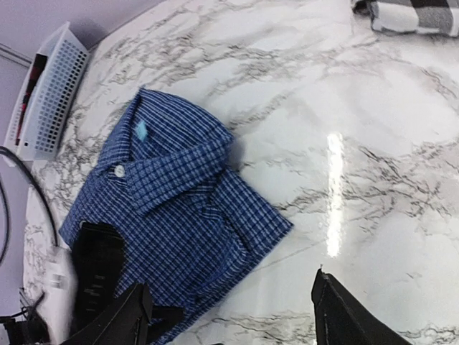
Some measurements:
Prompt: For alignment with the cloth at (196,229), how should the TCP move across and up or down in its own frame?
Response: Shift 2.5 centimeters to the left and 5.9 centimeters down.

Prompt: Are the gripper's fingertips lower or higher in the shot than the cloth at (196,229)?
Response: The gripper's fingertips are lower in the shot.

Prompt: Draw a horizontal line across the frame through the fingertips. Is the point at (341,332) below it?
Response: Yes.

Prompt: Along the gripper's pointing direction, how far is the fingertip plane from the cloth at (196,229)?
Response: Estimated 11.6 centimeters.

